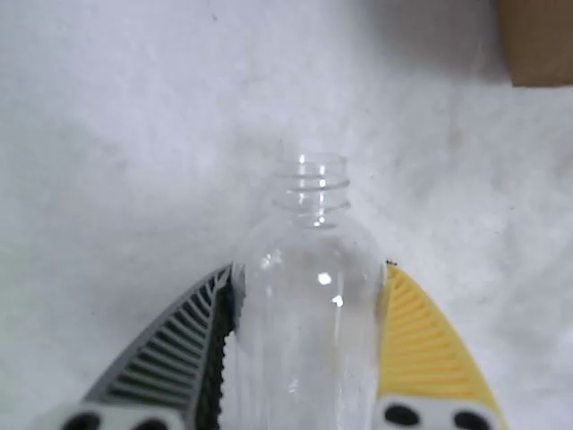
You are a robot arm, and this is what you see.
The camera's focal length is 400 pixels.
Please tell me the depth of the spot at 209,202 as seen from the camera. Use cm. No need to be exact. 13
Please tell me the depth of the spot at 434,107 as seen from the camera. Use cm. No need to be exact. 12
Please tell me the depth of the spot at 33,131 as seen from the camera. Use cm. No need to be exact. 13
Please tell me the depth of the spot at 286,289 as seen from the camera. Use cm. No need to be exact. 13
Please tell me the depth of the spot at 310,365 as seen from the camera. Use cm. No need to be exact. 13
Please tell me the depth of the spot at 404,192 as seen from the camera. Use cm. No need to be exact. 12
